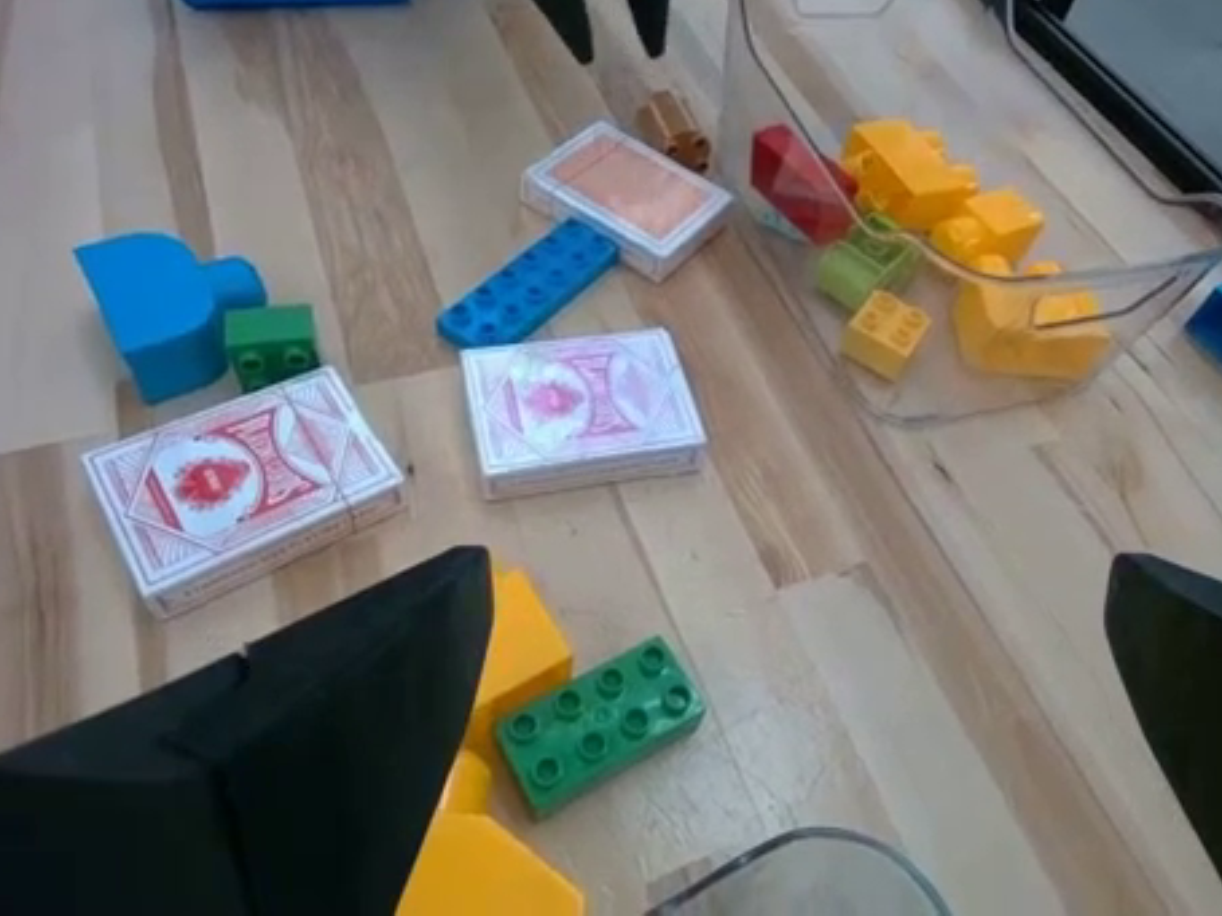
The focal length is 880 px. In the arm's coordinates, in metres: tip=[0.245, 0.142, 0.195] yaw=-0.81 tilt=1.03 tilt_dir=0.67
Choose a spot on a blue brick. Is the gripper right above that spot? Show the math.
Blue brick: at (565, 261)
Where the gripper would land: (650, 905)
Error right in the picture ≈ -0.060 m
Error up in the picture ≈ 0.275 m
Picture right, in the arm's axes = (cos(yaw), sin(yaw)) = (cos(-0.81), sin(-0.81)) = (0.689, -0.724)
Picture up, in the arm's axes = (-sin(yaw), cos(yaw)) = (0.724, 0.689)
Move = error right · picture right + error up · picture up = -0.060 · (0.689, -0.724) + 0.275 · (0.724, 0.689) = (0.158, 0.233) m
Target = tip + move = (0.245, 0.142) + (0.158, 0.233) = (0.403, 0.375) m
Distance to move = √(0.158² + 0.233²) = 0.282 m
Lined up (within 0.02 m)? 0.282 ≥ 0.02, so no
